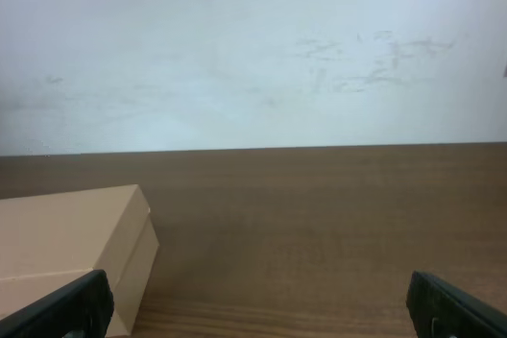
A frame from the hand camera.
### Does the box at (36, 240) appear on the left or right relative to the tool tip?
Left.

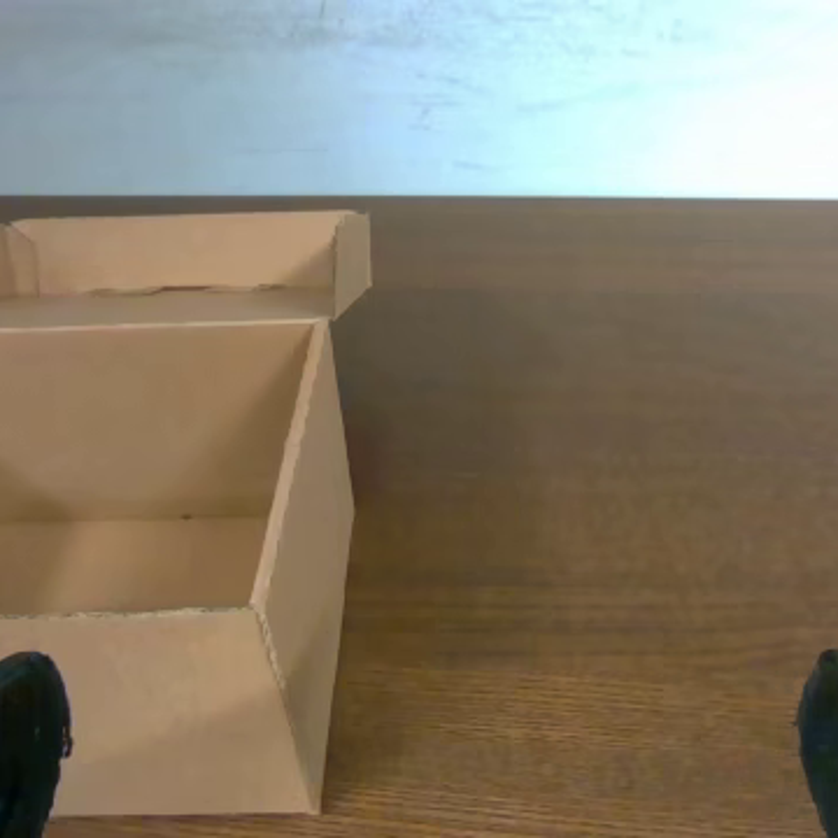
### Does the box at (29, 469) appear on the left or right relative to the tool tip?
Left.

